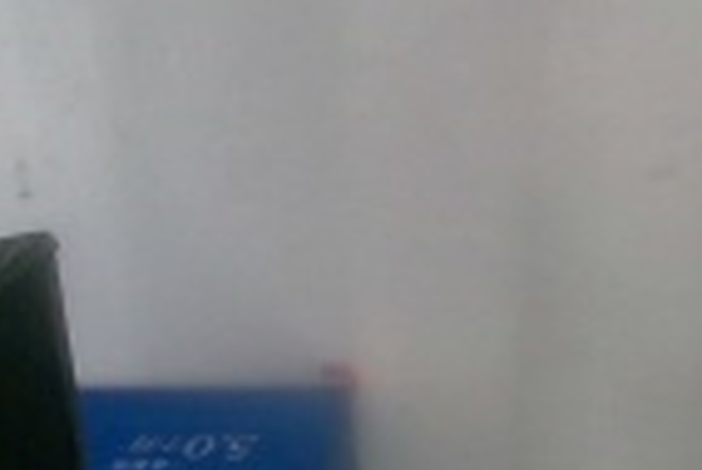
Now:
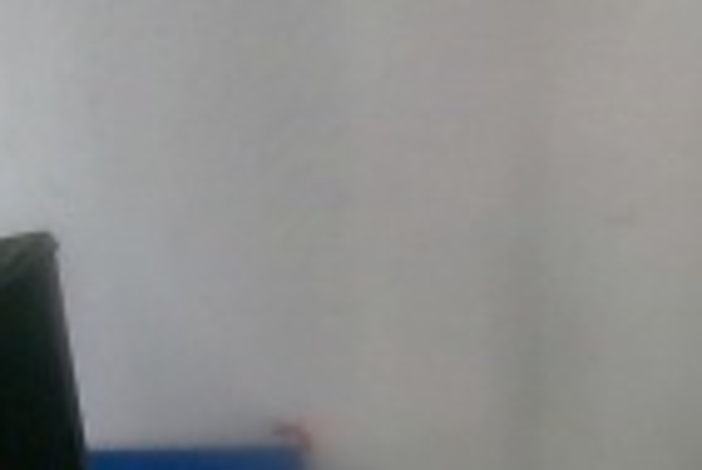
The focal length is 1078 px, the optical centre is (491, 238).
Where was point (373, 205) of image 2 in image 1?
[424, 154]
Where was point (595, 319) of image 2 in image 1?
[632, 268]
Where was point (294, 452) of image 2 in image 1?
[341, 392]
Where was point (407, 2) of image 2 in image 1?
out of view
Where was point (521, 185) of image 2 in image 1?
[566, 137]
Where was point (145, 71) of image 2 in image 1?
[212, 20]
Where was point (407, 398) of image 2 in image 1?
[450, 341]
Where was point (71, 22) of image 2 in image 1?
out of view
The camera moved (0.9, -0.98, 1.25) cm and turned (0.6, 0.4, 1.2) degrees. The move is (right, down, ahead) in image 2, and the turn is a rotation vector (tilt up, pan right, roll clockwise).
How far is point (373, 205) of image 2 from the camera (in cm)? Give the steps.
Match in image 1: (424, 154)
Lens distortion: small
Corrected for the turn = (424, 154) rotated by (-0.6, -0.4, -1.2) degrees = (415, 167)
Shift in x = 415 - 373 = 42 px
Pixels from centre = 415 - 491 = -76 px
Depth = (focal length × move right - pixels from centre × move ahead) / shift = (1078 × 0.9 - (-76) × 1.25) / 42 = (970.2 - (-95)) / 42 = 1065.2 / 42 = 25.4 cm
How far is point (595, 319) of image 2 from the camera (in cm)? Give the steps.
Match in image 1: (632, 268)
Lens distortion: small
Corrected for the turn = (632, 268) rotated by (-0.6, -0.4, -1.2) degrees = (625, 276)
Shift in y = 276 - 319 = -43 px
Pixels from centre = 276 - 238 = 38 px
Depth = (focal length × move down - pixels from centre × move ahead) / shift = (1078 × (-0.98) - 38 × 1.25) / (-43) = (-1056.44 - 47.5) / (-43) = -1103.94 / (-43) = 25.7 cm
